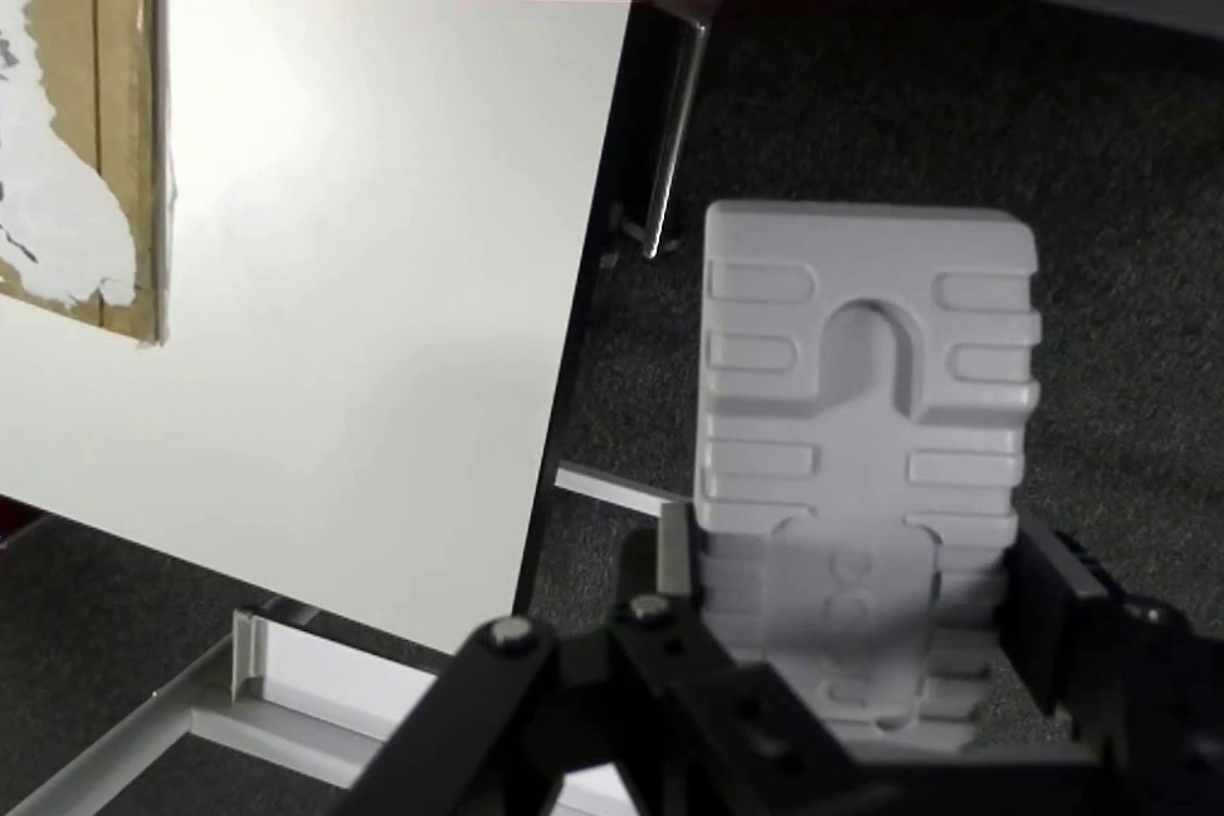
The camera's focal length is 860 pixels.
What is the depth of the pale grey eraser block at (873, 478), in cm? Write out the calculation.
Actual size ≈ 5.5 cm
Edges: (694, 470), (1017, 485)
Apparent size = √((1017 − 694)² + (485 − 470)²) = 323 px
Distance from the camera = focal length × actual size ÷ apparent size = 860 × 5.5 ÷ 323 = 14.6 cm
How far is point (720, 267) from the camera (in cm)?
14.3
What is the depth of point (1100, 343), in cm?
101.5
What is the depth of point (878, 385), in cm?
14.5
